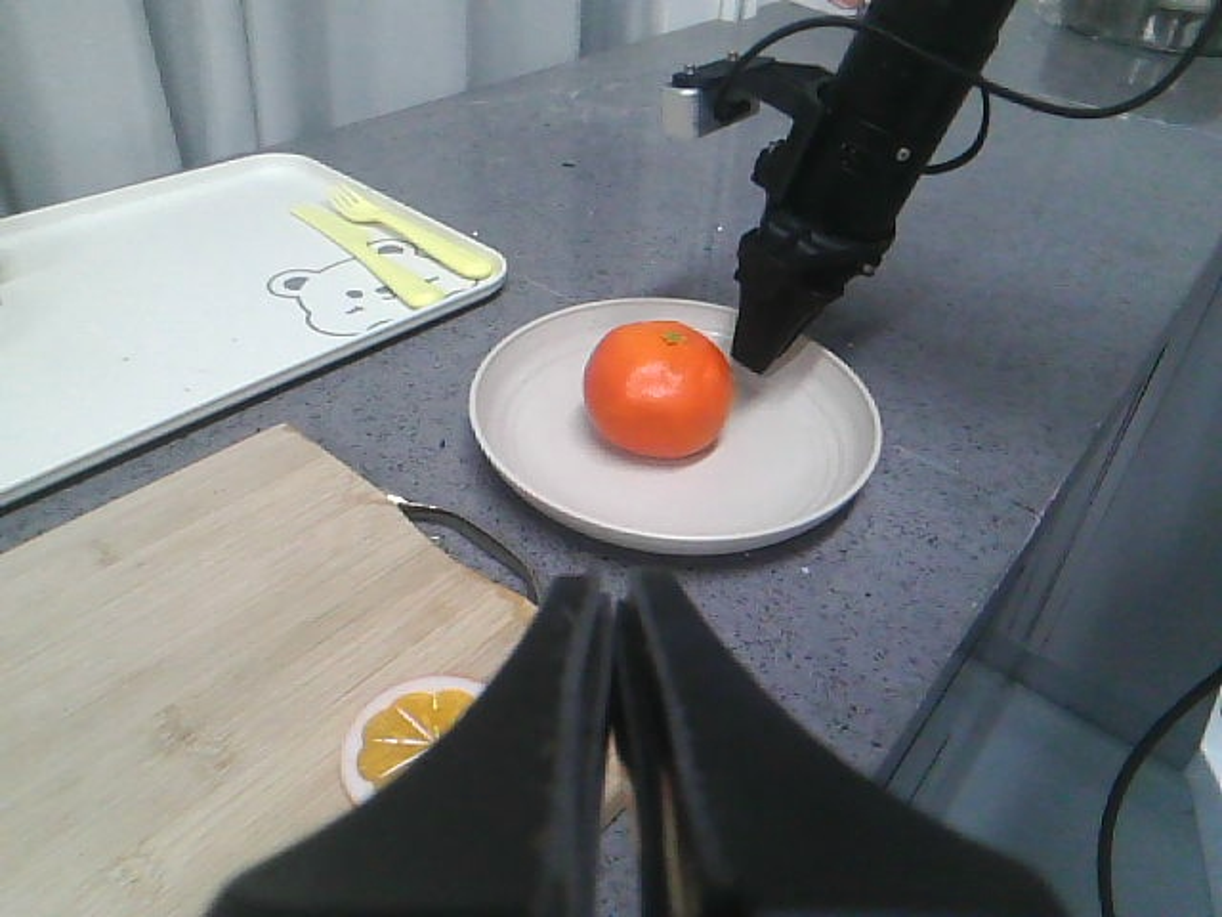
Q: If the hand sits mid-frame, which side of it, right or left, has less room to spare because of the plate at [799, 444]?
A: Right
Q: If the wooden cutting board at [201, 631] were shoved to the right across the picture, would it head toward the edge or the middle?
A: The middle
